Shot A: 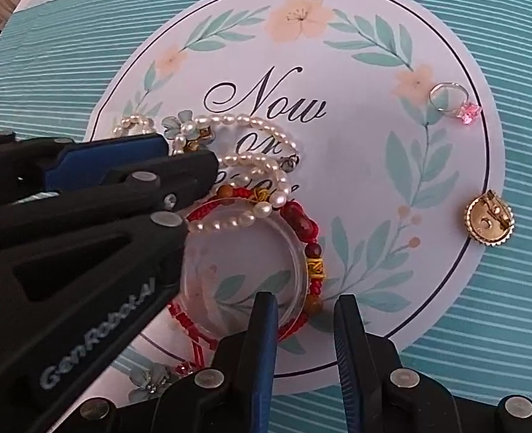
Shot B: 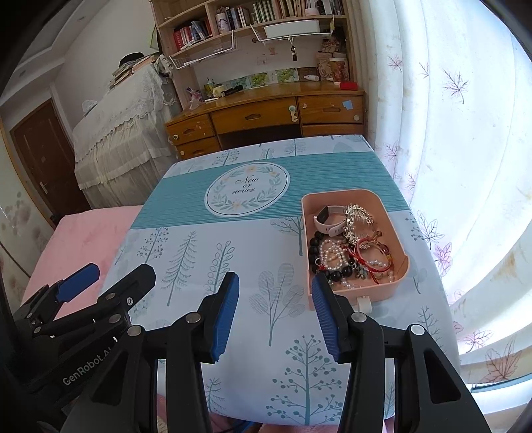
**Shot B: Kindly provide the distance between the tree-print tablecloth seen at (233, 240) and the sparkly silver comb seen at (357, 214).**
About 8.4 inches, straight-line.

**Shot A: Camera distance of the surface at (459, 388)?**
Roughly 4.2 inches from the viewpoint.

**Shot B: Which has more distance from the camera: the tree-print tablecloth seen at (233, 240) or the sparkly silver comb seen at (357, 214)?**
The tree-print tablecloth, it's more distant.

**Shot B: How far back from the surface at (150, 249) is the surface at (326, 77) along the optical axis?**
25.6 inches more distance.

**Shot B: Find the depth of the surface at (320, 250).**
The camera is 11.5 inches from the surface at (320, 250).

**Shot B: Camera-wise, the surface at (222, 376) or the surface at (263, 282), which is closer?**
Going with the surface at (222, 376).

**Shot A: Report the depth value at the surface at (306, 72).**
Looks like 6.1 inches.

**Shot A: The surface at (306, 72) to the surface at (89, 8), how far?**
Best guess: 7.7 inches.

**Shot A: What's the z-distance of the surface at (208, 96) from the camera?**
Maybe 6.7 inches.

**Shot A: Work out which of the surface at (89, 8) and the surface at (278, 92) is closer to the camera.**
The surface at (278, 92) sits closer.

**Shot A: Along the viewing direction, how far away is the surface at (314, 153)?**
Maybe 5.7 inches.

